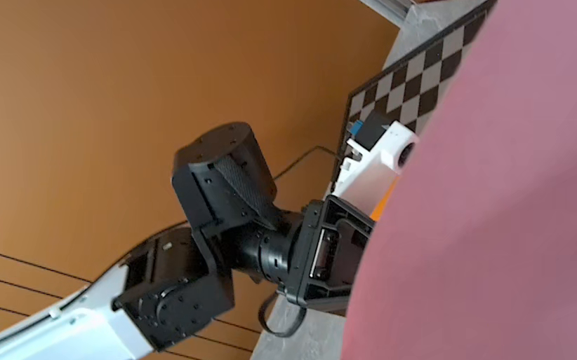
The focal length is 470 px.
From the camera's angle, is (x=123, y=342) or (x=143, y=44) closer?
(x=123, y=342)

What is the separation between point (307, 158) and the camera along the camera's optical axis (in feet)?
2.87

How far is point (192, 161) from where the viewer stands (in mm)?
368

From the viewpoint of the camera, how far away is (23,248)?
77.9cm

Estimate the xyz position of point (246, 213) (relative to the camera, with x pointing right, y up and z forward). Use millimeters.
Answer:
(-31, -22, 377)

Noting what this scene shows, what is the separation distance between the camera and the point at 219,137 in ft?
1.28

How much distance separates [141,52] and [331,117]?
1.116 feet

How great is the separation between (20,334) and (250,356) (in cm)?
57.2

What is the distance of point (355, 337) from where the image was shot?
9.1cm

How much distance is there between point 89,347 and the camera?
1.328 ft

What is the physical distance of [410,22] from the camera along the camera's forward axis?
791 millimetres

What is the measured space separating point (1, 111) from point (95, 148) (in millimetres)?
132

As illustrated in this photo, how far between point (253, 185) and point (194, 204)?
1.86 inches

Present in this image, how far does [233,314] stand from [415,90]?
51.5cm

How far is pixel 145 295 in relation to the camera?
0.39m

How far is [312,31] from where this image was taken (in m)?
0.82

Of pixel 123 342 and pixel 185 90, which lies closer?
pixel 123 342

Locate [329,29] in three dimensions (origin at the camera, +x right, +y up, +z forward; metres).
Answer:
(0.076, 0.258, 0.833)

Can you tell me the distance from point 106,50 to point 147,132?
13.3 centimetres

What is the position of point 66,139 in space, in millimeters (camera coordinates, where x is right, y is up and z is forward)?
(-333, 63, 758)
